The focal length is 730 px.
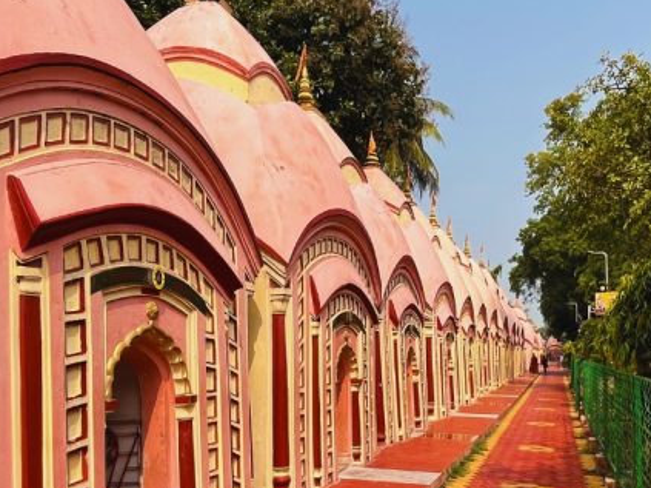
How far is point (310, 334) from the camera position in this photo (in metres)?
9.42

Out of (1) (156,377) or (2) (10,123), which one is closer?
(2) (10,123)

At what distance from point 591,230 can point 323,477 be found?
208 inches

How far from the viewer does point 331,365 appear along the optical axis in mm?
10020

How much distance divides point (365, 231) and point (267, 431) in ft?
12.3

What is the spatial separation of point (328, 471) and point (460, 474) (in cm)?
234

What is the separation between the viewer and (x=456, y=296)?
71.4ft

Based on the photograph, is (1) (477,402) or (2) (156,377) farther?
(1) (477,402)

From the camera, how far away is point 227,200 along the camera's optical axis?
712 cm

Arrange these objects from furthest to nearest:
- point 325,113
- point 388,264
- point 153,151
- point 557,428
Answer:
point 325,113 > point 557,428 > point 388,264 > point 153,151

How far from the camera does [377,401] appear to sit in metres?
12.4

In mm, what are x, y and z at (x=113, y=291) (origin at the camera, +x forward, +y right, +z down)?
(5496, -1471, 372)

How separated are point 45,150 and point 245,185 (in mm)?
4165

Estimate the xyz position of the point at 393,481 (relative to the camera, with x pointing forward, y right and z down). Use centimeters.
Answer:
(953, 93, 322)

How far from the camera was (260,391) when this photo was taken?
8.59 metres

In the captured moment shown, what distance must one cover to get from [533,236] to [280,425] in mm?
37968

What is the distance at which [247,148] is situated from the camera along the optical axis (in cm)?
943

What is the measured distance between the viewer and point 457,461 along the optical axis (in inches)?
442

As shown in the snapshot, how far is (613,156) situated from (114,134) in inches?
193

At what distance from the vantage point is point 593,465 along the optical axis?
11.1 metres

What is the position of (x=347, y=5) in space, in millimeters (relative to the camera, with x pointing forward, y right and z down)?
(22969, 823, -6953)

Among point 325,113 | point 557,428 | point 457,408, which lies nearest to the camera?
point 557,428

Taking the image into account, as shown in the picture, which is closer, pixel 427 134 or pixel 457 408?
pixel 457 408
